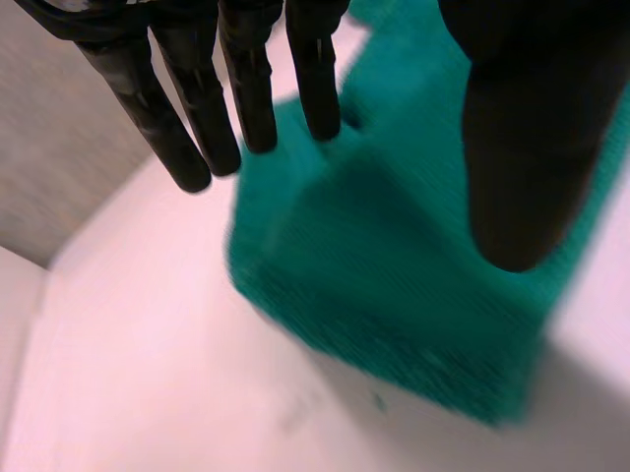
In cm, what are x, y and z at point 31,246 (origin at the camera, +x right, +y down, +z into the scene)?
(-46.5, 1.2, 62.6)

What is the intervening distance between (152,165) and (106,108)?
106 millimetres

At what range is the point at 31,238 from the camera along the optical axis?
62.3cm

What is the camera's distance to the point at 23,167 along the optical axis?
57.8cm

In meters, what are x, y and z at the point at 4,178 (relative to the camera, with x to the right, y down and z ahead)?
(-0.465, -0.091, 0.572)

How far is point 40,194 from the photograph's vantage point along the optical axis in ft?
1.975

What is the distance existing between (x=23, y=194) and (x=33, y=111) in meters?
0.130

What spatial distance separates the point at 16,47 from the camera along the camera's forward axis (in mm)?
512

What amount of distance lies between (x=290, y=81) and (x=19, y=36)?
14.30 inches

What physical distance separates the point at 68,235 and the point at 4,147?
159mm

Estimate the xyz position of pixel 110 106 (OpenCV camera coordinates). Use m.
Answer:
(-0.317, -0.205, 0.592)

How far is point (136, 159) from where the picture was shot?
64.2cm

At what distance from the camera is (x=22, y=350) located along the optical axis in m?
0.458

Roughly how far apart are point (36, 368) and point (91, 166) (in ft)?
1.091

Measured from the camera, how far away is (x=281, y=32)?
648 mm

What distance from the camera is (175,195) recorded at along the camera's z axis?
49.4 centimetres

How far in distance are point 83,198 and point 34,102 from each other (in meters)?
0.154

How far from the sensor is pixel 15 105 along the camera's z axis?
0.541 m
